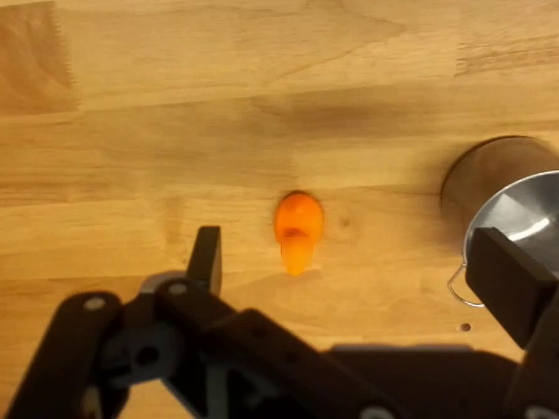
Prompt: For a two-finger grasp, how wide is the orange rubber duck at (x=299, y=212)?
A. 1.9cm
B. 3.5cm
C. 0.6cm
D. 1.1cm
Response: B.

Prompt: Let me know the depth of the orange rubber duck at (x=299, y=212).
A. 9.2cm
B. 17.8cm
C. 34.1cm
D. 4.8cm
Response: C.

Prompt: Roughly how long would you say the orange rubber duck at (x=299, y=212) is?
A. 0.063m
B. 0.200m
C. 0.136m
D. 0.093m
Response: A.

